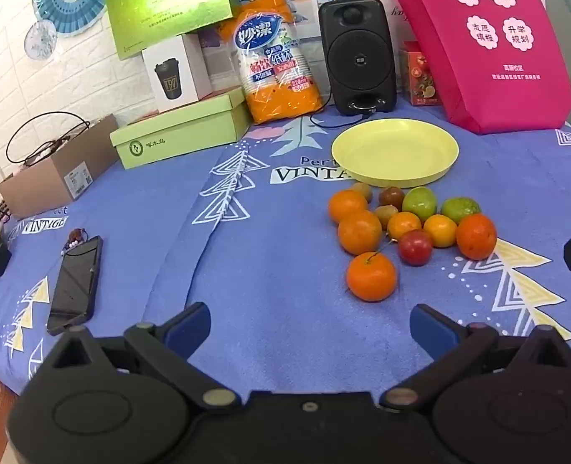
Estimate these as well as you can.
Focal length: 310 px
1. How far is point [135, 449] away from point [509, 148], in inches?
21.3 inches
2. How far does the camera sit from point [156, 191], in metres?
0.494 metres
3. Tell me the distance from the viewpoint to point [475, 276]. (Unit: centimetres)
23.0 centimetres
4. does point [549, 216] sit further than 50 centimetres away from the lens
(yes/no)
No
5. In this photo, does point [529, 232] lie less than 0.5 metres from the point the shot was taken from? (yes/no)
Yes
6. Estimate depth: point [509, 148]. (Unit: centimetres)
38.6 centimetres
